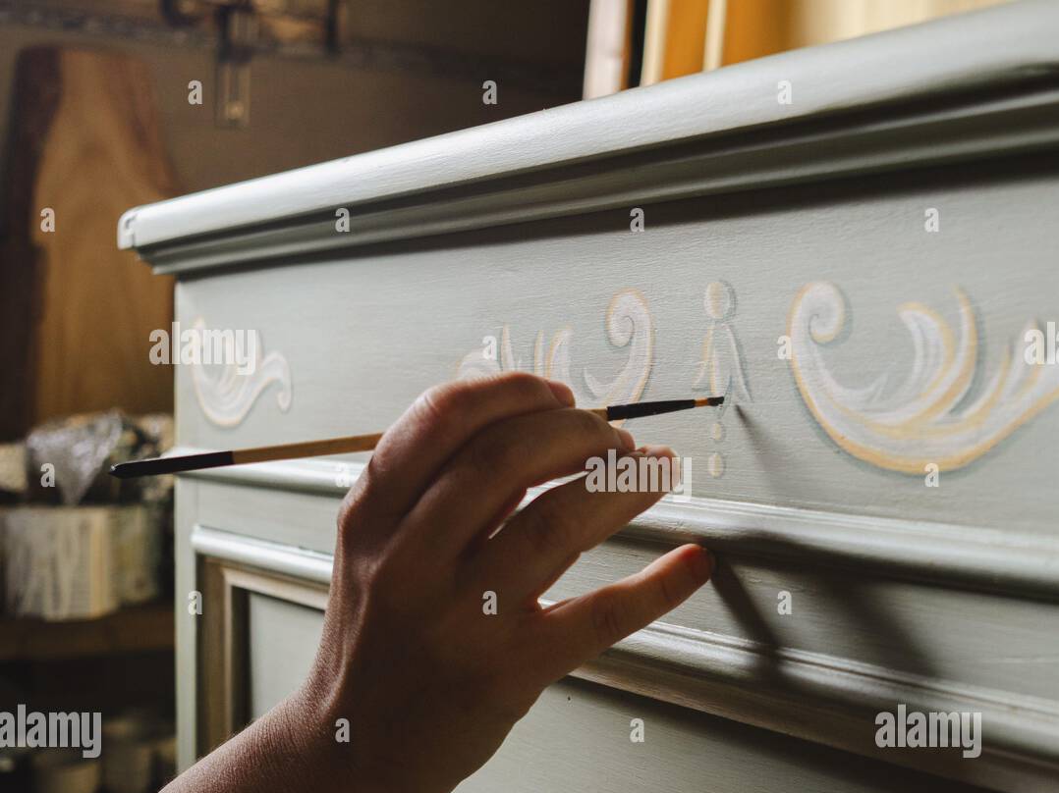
Before I go further, how long is the paintbrush @ 346,442?

About 17.5 cm.

From this vantage point, how far off is the paintbrush @ 346,442?

The depth is 45.8 cm.

